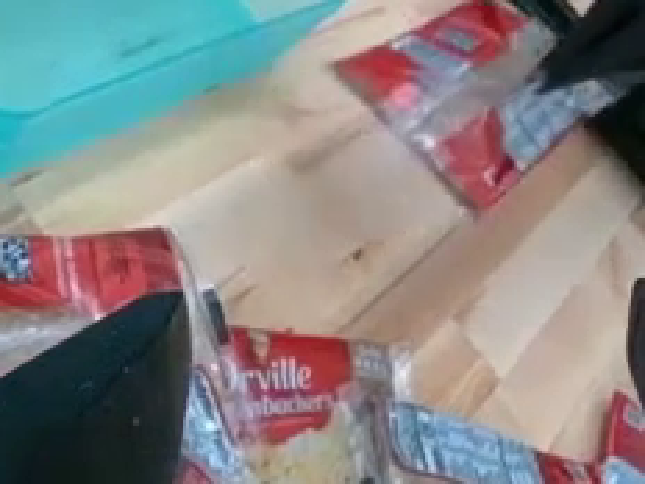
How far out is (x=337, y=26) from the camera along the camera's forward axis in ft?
1.952

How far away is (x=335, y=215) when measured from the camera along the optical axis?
1.629ft

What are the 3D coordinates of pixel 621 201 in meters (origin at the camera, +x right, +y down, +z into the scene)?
(0.231, -0.032, 0.696)

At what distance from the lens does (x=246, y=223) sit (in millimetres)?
452

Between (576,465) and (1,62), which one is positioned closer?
(1,62)

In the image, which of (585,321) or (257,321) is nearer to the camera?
(257,321)

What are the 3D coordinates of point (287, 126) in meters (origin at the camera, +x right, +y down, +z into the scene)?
(-0.020, -0.066, 0.510)

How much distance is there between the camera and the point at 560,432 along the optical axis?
51.6 cm

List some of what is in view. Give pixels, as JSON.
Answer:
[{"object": "raised bag", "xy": [471, 104]}]

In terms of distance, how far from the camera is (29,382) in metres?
0.082

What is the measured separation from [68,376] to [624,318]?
1.900 ft

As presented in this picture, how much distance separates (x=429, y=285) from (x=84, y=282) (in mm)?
220

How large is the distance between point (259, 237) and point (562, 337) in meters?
0.219

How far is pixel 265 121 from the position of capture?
50.2cm

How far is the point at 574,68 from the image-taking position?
18.28 inches

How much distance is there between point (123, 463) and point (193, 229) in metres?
0.347

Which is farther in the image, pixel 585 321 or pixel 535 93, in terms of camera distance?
pixel 585 321

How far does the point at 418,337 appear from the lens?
0.486 meters
